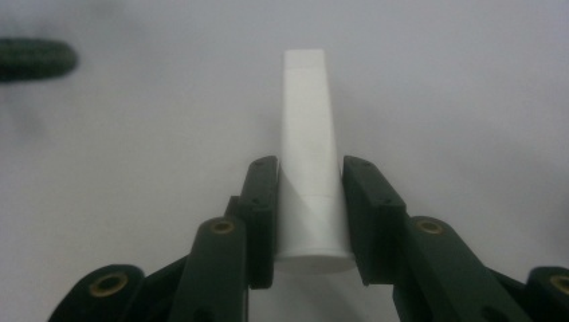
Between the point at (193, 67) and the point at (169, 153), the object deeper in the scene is the point at (193, 67).
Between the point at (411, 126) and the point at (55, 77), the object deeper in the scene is the point at (55, 77).
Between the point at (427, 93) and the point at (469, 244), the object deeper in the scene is the point at (427, 93).
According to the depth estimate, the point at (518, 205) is 0.126 meters from the camera.
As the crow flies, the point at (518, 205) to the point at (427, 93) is 0.073 meters.
